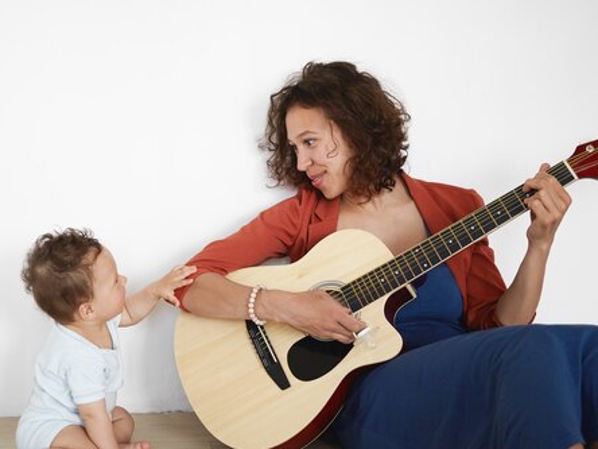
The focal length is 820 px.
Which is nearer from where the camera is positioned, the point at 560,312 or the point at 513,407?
the point at 513,407

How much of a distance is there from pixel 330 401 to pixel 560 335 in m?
0.59

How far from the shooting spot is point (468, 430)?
163 centimetres

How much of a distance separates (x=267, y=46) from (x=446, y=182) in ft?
2.24

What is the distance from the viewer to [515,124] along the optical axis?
2.56 metres

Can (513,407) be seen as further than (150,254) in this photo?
No

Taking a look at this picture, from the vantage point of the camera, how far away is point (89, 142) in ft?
7.57

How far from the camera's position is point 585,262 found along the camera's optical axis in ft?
8.70

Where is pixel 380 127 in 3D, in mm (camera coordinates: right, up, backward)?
(217, 259, -2188)

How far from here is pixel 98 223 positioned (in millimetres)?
2334

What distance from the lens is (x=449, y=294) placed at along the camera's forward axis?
206 cm

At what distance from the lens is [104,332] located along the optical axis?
6.74ft

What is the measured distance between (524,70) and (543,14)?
0.18m

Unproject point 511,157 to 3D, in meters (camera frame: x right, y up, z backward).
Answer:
(0.66, 0.21, -2.56)

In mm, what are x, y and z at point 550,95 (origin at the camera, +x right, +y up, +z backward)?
(785, 404, -2571)

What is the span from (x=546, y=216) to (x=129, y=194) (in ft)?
3.79

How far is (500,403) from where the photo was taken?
4.97 feet

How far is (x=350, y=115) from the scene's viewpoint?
7.08ft

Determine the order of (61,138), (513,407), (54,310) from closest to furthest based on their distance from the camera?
(513,407) < (54,310) < (61,138)

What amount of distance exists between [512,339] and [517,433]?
7.7 inches

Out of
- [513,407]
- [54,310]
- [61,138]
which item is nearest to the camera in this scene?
[513,407]

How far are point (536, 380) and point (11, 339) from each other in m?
1.51

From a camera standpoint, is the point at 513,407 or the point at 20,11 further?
the point at 20,11
